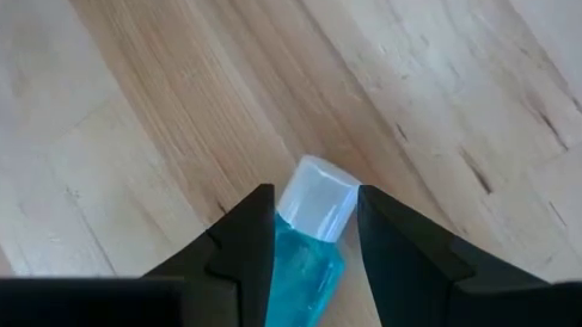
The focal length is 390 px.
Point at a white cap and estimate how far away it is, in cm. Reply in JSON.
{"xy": [318, 202], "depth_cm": 12.4}
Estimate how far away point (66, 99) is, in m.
0.159
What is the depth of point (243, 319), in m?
0.062
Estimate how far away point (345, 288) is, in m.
0.138
